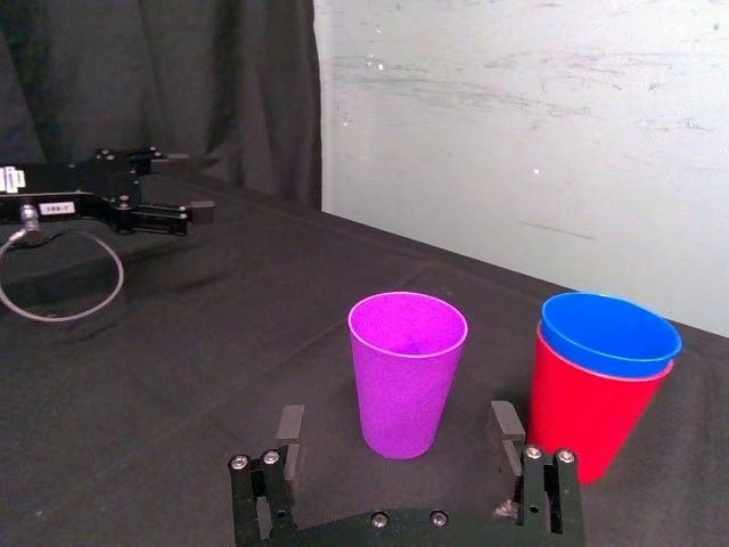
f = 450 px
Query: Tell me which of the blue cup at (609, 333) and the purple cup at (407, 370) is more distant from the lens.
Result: The blue cup.
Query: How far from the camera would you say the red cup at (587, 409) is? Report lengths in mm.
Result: 217 millimeters.
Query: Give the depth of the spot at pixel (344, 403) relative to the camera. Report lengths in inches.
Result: 11.7 inches.
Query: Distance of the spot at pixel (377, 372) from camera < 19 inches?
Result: Yes.
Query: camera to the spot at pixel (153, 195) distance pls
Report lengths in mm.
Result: 674 millimeters.
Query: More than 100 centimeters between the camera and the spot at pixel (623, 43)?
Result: No.
